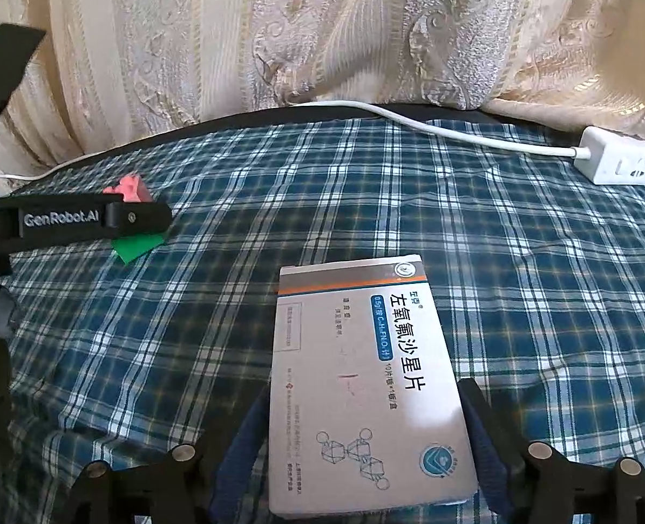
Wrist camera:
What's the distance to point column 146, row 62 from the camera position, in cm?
About 30.0 cm.
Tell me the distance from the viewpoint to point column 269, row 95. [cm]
About 33.4 cm.
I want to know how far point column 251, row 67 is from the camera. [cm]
Roughly 30.1 cm.
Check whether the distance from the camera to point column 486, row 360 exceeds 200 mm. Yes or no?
no
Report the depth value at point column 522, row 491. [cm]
Roughly 5.2 cm.
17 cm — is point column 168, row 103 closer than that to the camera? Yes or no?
no
